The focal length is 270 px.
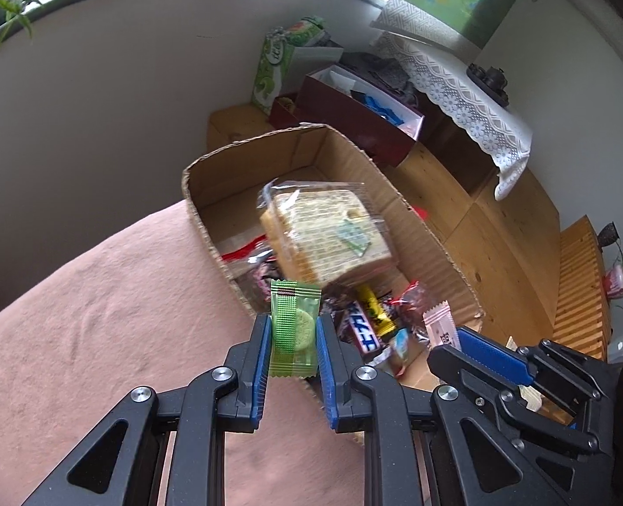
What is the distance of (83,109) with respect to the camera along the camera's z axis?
0.349 meters

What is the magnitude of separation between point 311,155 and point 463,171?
1175 mm

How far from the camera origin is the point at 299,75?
61.0 centimetres

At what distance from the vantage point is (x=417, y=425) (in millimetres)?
65

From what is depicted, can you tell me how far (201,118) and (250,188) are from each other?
1.820 ft

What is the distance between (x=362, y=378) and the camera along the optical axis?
0.252 feet

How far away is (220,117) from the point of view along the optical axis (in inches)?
26.02

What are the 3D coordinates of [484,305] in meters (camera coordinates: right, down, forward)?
(0.521, 0.153, 0.674)

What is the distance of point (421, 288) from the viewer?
23.8cm

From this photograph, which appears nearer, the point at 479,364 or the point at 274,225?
the point at 479,364

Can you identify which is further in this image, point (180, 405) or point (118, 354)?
point (118, 354)

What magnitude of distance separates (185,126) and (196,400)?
2.496 feet

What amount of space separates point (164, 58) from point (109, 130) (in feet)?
0.697

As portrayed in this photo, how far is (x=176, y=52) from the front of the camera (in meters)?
0.416

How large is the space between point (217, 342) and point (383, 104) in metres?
0.740

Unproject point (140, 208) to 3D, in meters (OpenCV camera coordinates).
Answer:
(-0.560, -0.147, 0.749)

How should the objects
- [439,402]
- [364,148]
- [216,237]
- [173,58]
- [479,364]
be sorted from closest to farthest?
[439,402] → [479,364] → [216,237] → [173,58] → [364,148]

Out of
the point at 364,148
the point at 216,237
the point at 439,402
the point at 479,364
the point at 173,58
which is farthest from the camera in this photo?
the point at 364,148

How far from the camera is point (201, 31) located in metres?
0.408

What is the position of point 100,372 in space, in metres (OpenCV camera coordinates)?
(-0.167, 0.097, 0.151)

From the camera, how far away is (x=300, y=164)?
0.295 metres

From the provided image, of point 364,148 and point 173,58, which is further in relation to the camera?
point 364,148

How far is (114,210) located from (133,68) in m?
0.452
